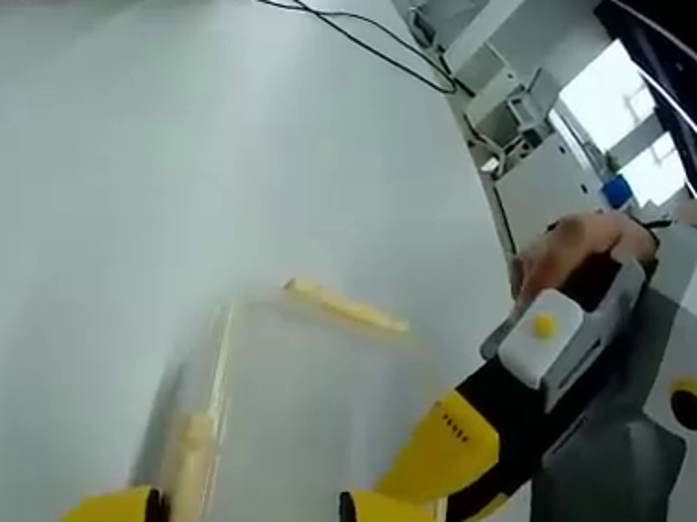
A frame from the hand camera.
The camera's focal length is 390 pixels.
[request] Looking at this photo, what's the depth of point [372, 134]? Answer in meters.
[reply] Somewhere near 0.429 meters.
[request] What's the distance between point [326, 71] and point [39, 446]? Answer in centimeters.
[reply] 48.4 centimeters or so.
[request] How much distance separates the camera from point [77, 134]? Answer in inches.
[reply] Its depth is about 8.2 inches.
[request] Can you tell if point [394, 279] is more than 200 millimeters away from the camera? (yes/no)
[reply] yes
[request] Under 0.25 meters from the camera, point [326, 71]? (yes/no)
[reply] no
